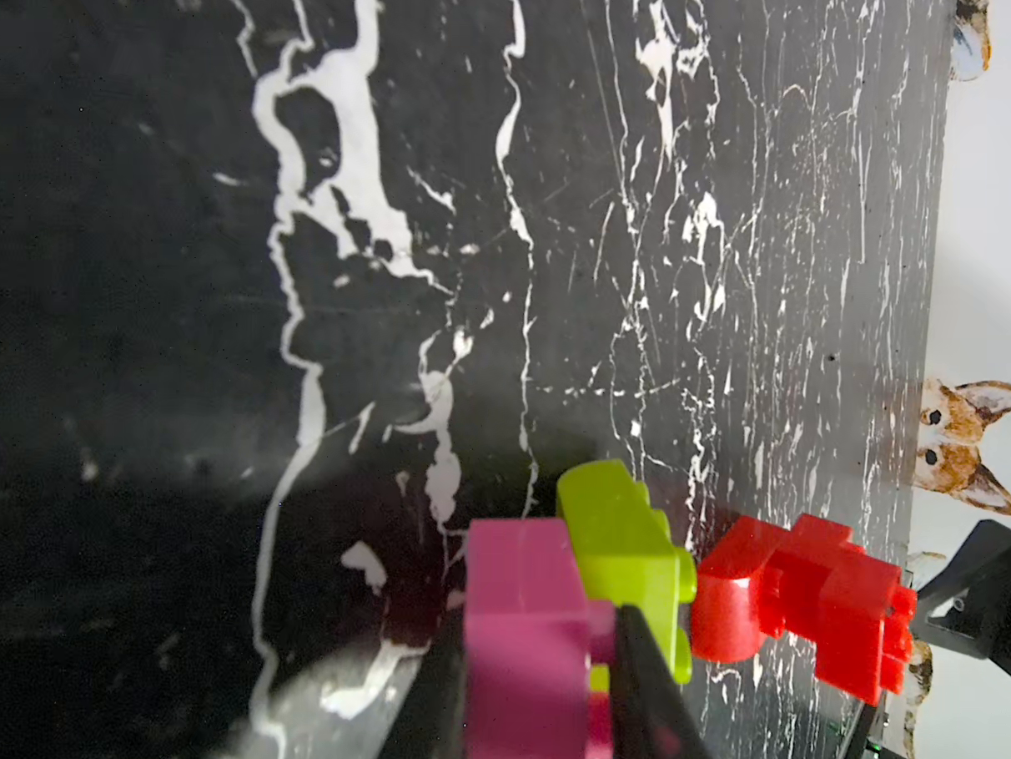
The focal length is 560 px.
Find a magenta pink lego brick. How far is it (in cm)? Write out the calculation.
Position in the image: (535, 627)
Endpoints: (467, 668), (588, 668)
Span in the image = 588 - 467 = 121 px
Physical span ≈ 1.8 cm
Depth = focal length × physical span / span in the image = 560 × 1.8 / 121 = 8.3 cm
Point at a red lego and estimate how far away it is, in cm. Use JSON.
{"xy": [796, 581], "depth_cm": 20.7}
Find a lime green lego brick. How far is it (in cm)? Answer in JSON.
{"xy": [640, 571], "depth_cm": 11.0}
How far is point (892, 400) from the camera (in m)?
0.50
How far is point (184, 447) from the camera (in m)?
0.07
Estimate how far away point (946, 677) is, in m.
0.71
